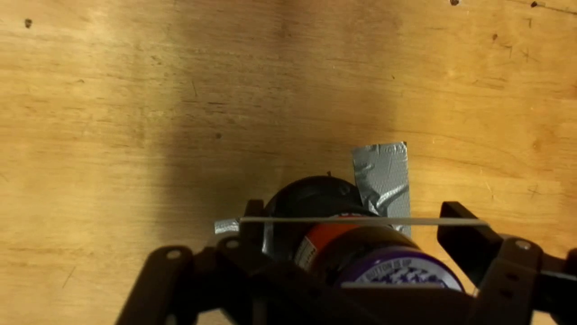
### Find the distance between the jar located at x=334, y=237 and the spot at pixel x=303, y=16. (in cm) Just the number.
17.2

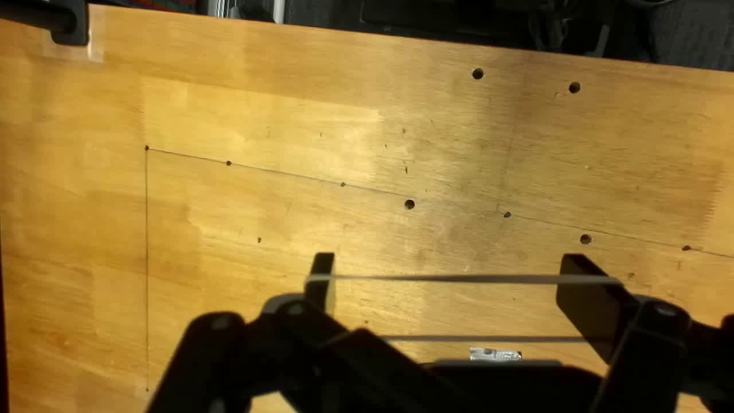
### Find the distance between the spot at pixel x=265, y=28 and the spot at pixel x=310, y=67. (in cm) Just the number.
5.8

